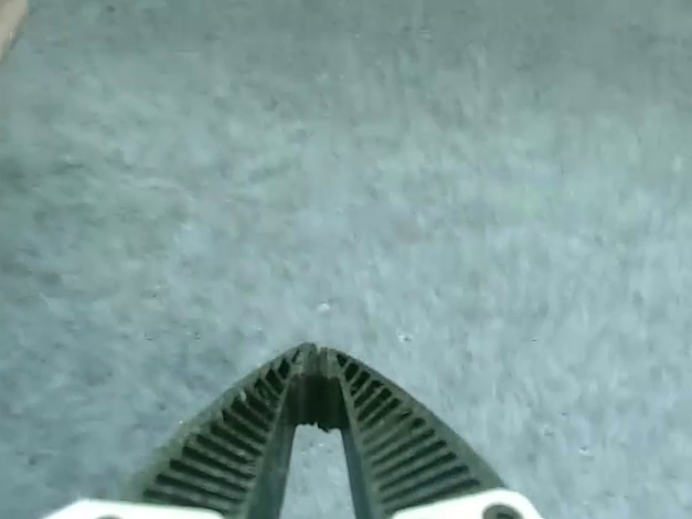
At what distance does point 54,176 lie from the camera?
0.649 feet

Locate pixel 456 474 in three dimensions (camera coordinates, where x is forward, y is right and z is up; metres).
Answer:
(0.084, 0.019, -0.037)

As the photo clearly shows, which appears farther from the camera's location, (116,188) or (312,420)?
(116,188)

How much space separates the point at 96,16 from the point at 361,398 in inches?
9.03

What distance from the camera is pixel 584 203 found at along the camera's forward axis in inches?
8.60

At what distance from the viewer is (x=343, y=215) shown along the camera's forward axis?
0.667 ft

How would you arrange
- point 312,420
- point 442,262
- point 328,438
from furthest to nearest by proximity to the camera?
point 442,262 > point 328,438 > point 312,420

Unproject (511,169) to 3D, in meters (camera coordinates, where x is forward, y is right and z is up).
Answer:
(0.223, 0.075, 0.040)

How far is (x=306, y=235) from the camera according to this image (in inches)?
7.78

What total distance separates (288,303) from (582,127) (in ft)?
0.544

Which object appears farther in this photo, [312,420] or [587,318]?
[587,318]

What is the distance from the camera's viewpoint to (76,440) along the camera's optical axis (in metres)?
0.158

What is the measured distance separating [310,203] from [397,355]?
7.1 cm

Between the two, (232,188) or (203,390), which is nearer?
(203,390)

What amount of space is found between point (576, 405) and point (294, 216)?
12.8cm

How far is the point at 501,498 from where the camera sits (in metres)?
0.074

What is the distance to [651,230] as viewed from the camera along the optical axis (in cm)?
21.6

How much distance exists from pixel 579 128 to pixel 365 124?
0.342ft

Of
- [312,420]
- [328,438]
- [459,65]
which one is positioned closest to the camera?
[312,420]

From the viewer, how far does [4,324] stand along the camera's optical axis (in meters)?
0.171

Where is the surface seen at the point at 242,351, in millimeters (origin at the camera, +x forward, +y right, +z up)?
(175, -36, -32)

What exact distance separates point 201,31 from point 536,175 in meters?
0.171

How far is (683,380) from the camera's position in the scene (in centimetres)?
18.7
